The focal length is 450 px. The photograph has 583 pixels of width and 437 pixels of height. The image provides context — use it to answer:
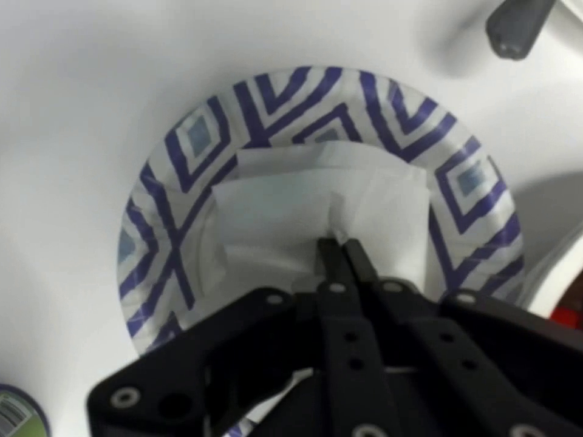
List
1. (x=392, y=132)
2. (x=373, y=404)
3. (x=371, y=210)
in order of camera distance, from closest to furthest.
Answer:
1. (x=373, y=404)
2. (x=371, y=210)
3. (x=392, y=132)

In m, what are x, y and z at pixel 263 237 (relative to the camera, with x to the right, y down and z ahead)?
(-0.011, 0.007, 0.170)

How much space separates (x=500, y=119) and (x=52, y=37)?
0.654 feet

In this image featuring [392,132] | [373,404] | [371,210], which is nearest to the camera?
[373,404]

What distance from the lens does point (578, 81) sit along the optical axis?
0.204 m

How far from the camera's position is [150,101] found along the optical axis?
19.4cm

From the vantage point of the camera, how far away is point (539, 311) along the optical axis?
14.5 centimetres

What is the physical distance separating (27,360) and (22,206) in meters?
0.073

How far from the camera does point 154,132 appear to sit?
0.195 meters

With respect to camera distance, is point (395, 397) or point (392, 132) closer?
point (395, 397)

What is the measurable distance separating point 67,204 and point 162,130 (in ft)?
0.180

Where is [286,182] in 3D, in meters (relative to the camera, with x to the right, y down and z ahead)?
(-0.002, -0.013, 0.168)

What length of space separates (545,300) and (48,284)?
19.8cm

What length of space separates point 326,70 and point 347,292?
0.103m

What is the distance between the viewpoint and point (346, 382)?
0.273 ft

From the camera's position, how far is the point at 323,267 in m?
0.149

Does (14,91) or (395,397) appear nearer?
(395,397)

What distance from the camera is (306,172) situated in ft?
0.552

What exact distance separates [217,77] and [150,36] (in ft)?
0.111

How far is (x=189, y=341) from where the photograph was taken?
0.332 feet

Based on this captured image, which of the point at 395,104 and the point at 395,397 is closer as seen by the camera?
the point at 395,397

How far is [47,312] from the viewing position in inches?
7.83

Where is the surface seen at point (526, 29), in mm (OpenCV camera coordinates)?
(82, -67, 165)
